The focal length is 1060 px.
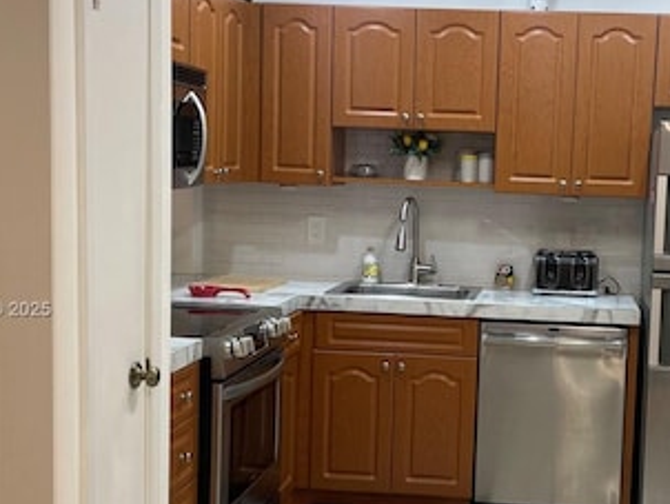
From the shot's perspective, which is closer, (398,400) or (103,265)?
(103,265)

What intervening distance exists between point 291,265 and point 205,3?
139cm

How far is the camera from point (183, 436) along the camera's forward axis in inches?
121

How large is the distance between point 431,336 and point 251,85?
1.33 m

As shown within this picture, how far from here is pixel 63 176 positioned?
2.23 metres

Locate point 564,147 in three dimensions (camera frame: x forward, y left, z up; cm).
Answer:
(438, -96, 44)

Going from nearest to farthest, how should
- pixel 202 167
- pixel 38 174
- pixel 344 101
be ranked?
pixel 38 174
pixel 202 167
pixel 344 101

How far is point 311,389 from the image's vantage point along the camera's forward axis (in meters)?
4.41

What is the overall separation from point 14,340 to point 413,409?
234 cm

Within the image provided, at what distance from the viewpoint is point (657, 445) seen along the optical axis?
3.93 metres

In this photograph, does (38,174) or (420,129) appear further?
(420,129)

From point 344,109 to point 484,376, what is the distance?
1287 mm

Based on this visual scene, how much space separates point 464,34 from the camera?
445 cm

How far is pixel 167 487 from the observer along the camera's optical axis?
283cm

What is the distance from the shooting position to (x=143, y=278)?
104 inches

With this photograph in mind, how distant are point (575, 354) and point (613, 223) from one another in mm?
830

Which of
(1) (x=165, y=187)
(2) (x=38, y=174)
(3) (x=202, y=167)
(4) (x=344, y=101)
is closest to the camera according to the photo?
(2) (x=38, y=174)

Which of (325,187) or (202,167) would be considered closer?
(202,167)

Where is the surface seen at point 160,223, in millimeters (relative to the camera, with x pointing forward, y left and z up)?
(2722, 426, 69)

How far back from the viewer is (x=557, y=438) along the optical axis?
4.18 m

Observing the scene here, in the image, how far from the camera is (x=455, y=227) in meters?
4.88

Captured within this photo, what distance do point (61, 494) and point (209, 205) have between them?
291cm

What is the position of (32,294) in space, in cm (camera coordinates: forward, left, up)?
(222, 60, -9)
